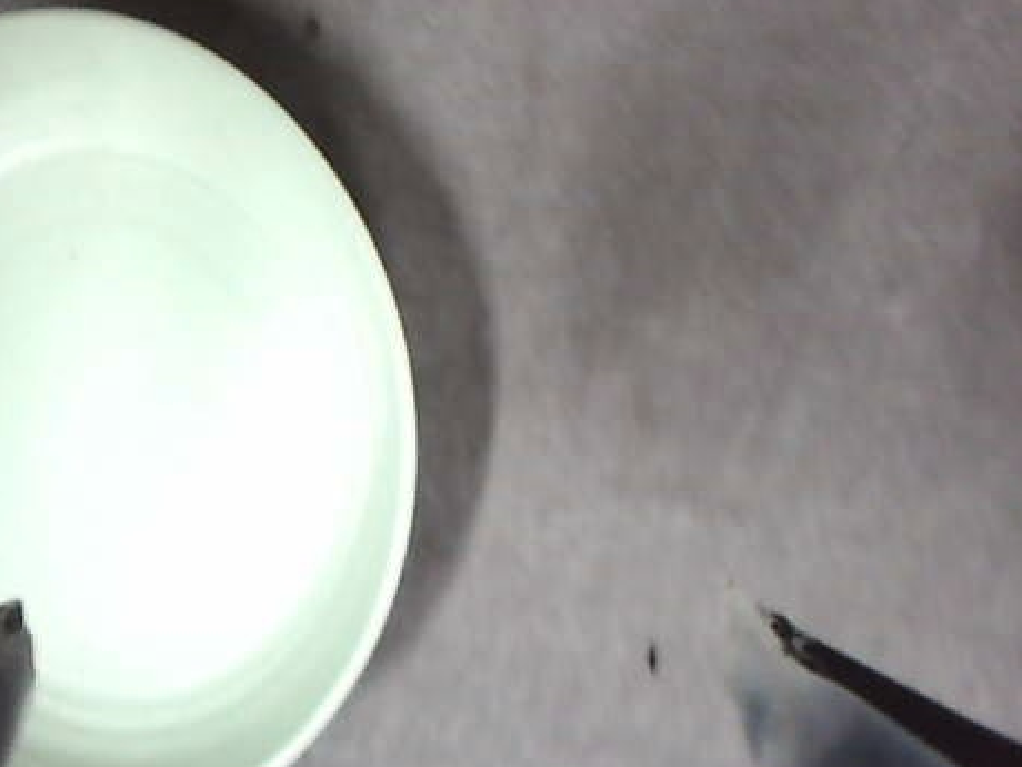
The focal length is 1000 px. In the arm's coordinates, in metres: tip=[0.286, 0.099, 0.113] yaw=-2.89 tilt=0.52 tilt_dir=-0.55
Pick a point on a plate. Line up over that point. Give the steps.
Plate: pixel (78, 416)
Where the gripper would land: (549, 545)
Offset right in the image ≈ -0.128 m
Offset up in the image ≈ 0.028 m
Image right, in the arm's axes = (cos(yaw), sin(yaw)) = (cos(-2.89), sin(-2.89)) = (-0.969, -0.249)
Image up, in the arm's axes = (-sin(yaw), cos(yaw)) = (0.249, -0.969)
Move = offset right × image right + offset up × image up = -0.128 × (-0.969, -0.249) + 0.028 × (0.249, -0.969) = (0.131, 0.005) m
Goal = tip + move = (0.286, 0.099) + (0.131, 0.005) = (0.417, 0.104) m
Length of the move = √(0.131² + 0.005²) = 0.131 m
Lined up to begin with (within 0.02 m)? 0.131 ≥ 0.02, so no
